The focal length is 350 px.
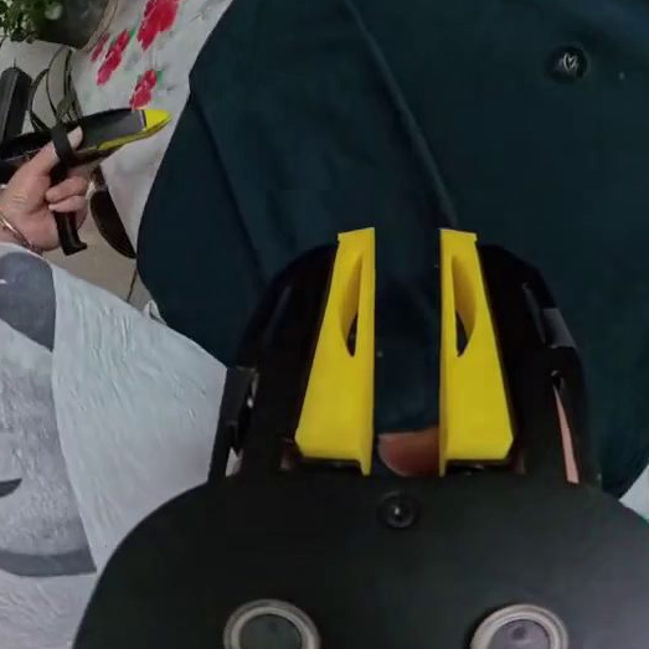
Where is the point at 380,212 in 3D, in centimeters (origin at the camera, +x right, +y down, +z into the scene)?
(3.1, -6.4, 19.0)

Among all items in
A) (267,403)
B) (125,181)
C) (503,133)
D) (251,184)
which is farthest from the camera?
(125,181)

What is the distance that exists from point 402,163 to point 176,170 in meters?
0.230

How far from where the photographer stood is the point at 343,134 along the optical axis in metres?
0.197

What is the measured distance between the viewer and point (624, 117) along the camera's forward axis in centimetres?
10.6

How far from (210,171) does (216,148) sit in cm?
2.1

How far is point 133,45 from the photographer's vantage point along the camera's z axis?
0.403m

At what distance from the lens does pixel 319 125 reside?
206 millimetres

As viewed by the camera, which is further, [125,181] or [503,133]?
[125,181]

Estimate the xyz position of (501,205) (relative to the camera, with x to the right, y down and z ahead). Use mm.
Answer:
(90, -58, 153)

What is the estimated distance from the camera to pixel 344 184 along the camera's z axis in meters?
0.201

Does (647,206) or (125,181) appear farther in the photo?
(125,181)

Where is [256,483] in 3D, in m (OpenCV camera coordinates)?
(-0.012, 0.028, 0.058)

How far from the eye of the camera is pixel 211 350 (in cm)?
29.5

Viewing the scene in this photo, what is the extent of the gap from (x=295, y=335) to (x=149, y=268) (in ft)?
1.029

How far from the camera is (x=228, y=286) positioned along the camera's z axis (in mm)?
270

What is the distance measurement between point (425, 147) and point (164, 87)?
0.357m

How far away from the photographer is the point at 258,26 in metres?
0.226

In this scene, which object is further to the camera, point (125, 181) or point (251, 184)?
point (125, 181)

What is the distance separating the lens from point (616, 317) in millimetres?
130

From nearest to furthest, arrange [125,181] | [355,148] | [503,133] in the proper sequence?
1. [503,133]
2. [355,148]
3. [125,181]

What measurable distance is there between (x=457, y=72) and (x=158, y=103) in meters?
0.364

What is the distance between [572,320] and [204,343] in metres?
0.274
